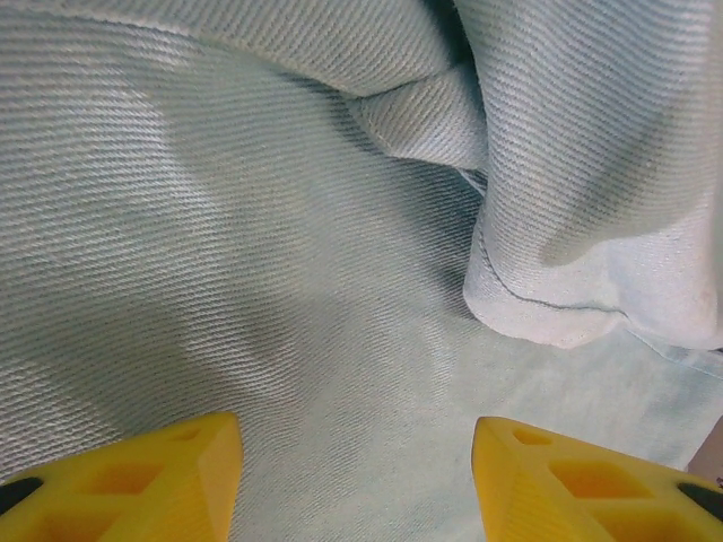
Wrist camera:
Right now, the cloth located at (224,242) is 2.0 in from the gripper tips.
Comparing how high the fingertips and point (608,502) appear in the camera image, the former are higher.
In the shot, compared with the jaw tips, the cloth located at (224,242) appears higher.
